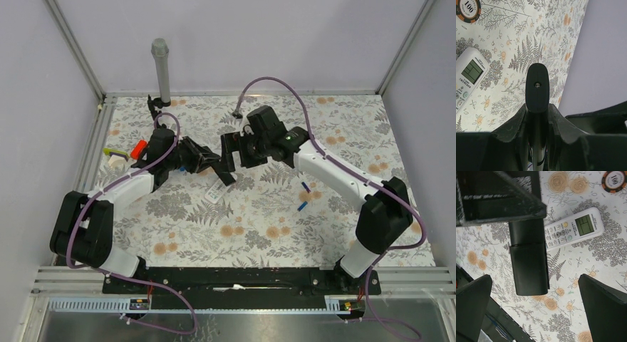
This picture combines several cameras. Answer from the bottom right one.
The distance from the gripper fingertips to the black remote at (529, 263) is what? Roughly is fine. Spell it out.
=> three centimetres
